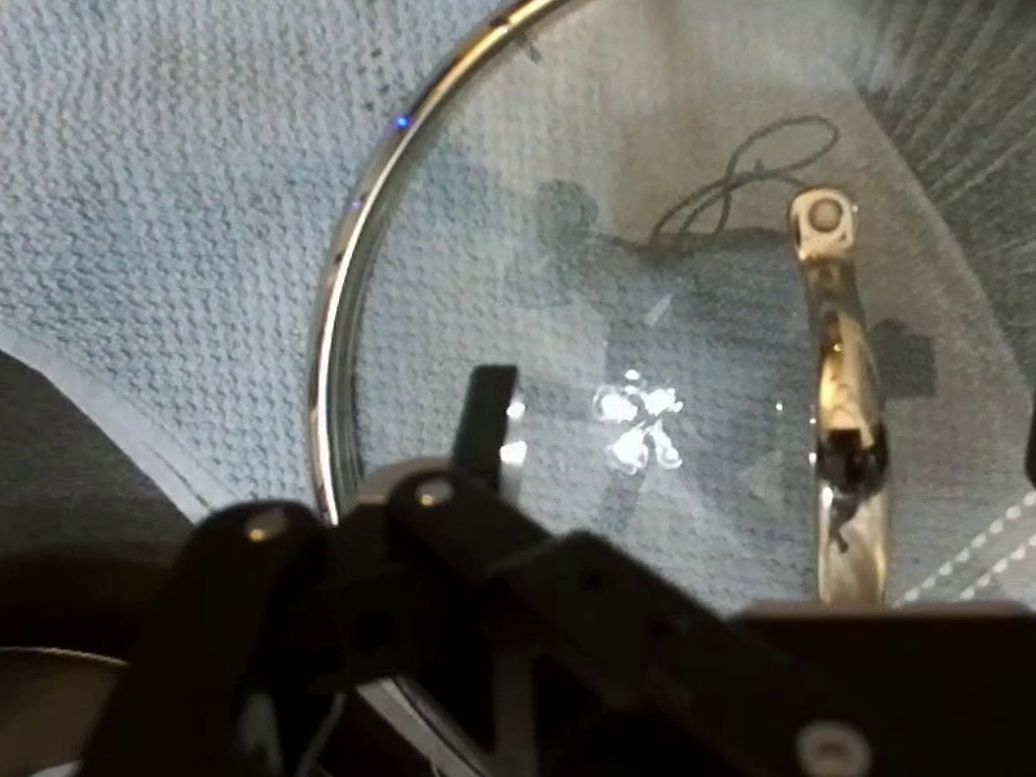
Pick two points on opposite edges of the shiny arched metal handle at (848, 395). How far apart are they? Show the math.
Physical span ~ 1.2 cm
Opposite edges: (816, 398), (879, 393)
Span in pixels = sqrt((879 - 816)**2 + (398 - 393)**2) = 63 px
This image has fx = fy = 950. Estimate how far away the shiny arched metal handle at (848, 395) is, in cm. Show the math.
Distance from the camera = focal length * physical span / span in pixels = 950 * 1.2 / 63 = 18.1 cm
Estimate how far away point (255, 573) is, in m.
0.10
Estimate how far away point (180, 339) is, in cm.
25.1
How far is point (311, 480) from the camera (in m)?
0.25
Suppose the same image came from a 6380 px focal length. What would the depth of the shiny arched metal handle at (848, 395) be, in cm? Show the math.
Distance from the camera = focal length * physical span / span in pixels = 6380 * 1.2 / 63 = 121.5 cm
